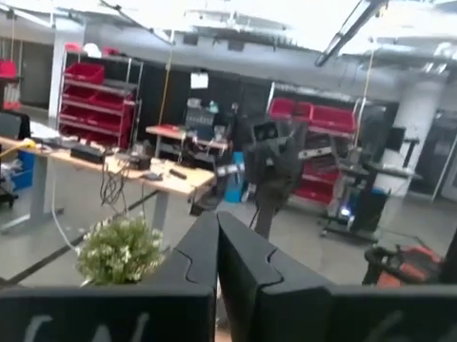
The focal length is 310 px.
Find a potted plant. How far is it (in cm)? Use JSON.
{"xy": [120, 248], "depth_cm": 65.4}
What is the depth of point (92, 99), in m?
4.586
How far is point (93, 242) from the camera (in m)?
0.665
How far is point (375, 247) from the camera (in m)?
2.432
